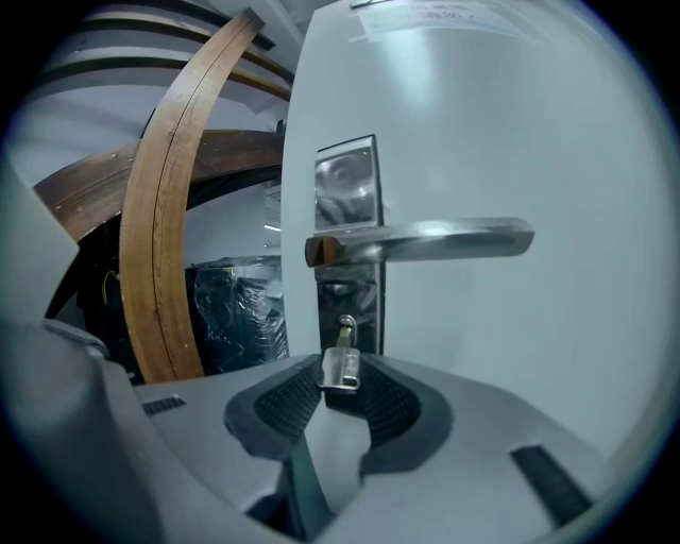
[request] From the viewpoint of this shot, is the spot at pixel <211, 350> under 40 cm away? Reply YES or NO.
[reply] NO
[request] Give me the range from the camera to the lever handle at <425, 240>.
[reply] Somewhere near 7.0 cm.
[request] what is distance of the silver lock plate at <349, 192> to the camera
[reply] It's roughly 14.4 cm from the lens.
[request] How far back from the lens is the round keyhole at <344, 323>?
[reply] 15.3 cm or so.
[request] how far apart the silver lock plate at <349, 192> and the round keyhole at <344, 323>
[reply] Somewhere around 12.7 cm.
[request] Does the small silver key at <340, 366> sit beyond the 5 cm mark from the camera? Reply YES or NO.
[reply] YES
